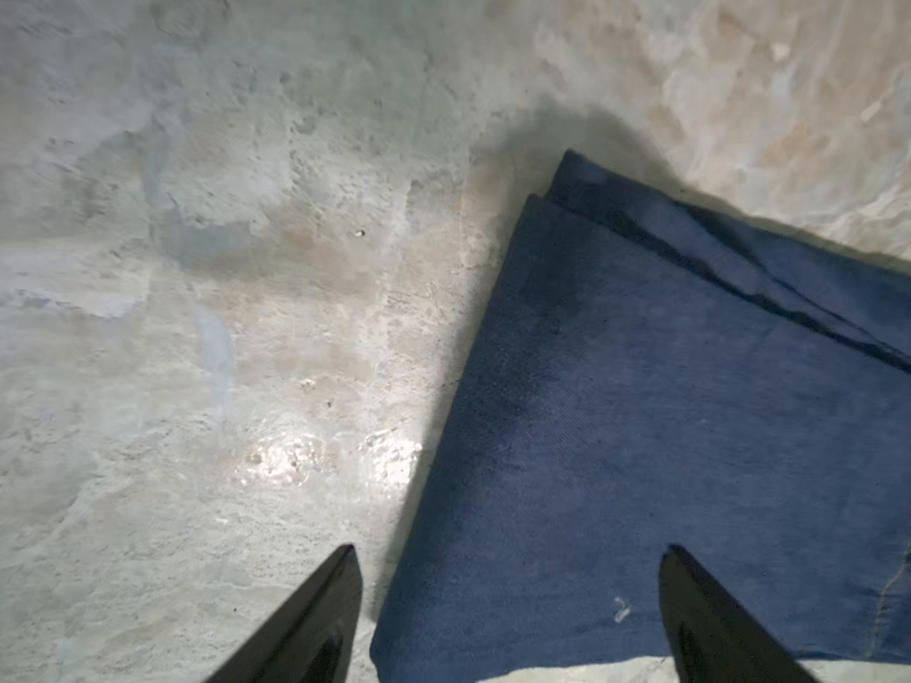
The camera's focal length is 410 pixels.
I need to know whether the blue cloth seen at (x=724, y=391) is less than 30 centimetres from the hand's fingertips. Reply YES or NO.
YES
